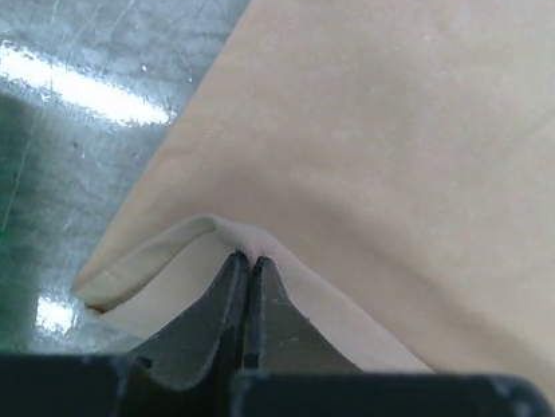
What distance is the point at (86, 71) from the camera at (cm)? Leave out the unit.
22.8

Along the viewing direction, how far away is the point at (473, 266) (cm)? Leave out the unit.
28.7

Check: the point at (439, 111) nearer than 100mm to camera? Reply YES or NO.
NO

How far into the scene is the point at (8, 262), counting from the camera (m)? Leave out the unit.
0.229

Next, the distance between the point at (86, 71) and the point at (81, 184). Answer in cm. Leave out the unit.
4.9

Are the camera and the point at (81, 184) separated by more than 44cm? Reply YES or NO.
NO

